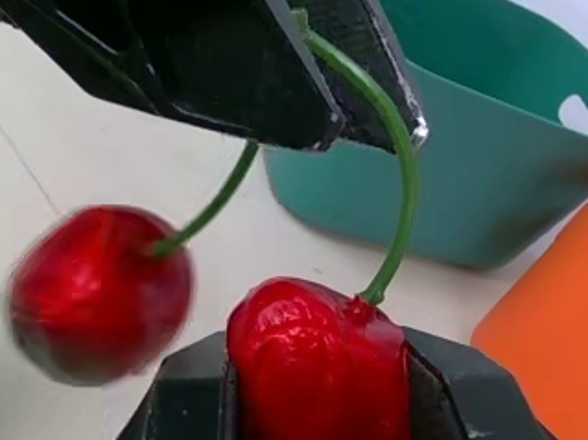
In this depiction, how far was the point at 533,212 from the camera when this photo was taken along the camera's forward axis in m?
0.543

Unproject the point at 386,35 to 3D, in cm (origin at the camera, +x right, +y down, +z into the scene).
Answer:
(1.2, -2.3, 9.6)

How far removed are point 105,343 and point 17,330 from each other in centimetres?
1.4

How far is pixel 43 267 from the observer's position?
10.2 cm

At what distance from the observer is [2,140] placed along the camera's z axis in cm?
44.2

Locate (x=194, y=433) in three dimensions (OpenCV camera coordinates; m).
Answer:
(-0.009, 0.020, 0.066)

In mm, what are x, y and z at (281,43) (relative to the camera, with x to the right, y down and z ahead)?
(-1, -19, 80)

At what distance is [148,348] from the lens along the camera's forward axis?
111 mm

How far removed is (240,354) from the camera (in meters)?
0.082

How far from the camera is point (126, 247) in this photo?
0.103m

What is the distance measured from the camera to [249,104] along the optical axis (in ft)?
0.278

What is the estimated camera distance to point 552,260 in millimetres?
441

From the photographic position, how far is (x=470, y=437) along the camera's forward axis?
0.219 feet
